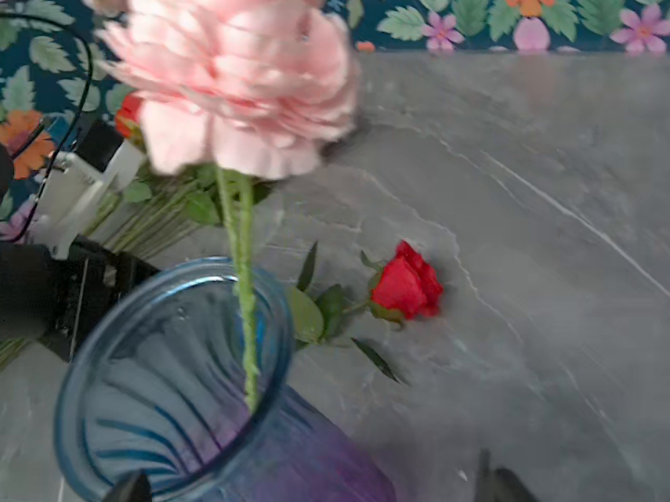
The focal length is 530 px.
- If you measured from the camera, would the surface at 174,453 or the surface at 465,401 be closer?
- the surface at 174,453
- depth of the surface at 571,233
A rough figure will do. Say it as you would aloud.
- forty-six centimetres
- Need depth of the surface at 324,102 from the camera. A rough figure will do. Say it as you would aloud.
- fifteen centimetres
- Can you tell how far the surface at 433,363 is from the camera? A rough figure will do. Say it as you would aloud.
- forty-three centimetres
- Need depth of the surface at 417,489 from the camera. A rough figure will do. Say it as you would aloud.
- thirty-seven centimetres
